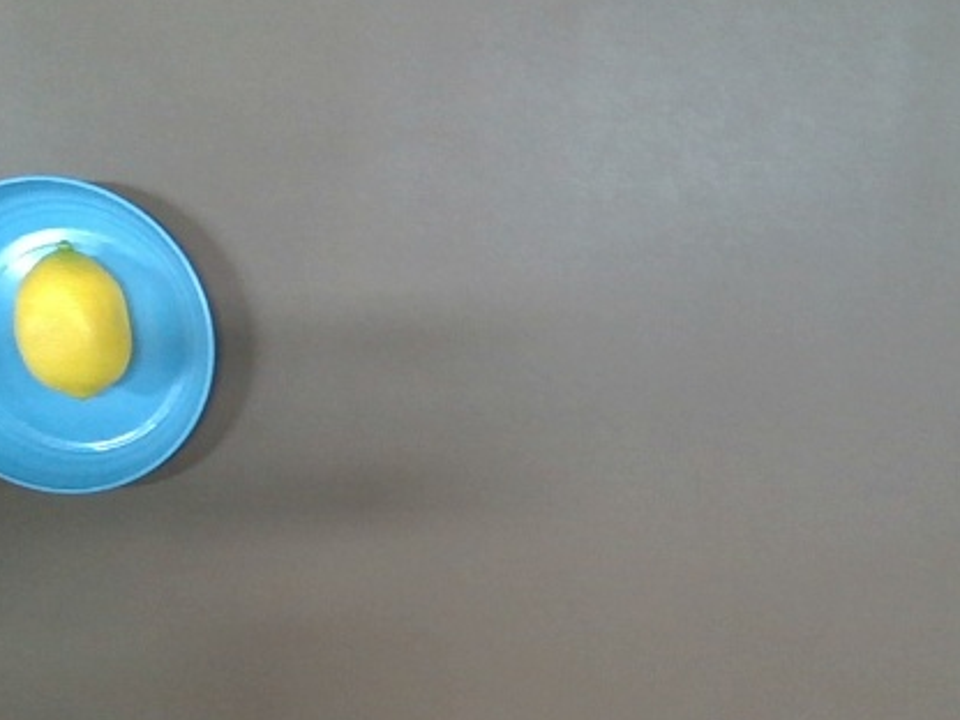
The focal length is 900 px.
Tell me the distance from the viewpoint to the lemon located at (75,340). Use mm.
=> 511mm
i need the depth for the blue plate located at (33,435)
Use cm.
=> 57.1cm
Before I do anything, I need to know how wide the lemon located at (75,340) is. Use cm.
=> 7.5cm
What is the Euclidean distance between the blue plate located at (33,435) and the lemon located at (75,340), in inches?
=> 3.9in
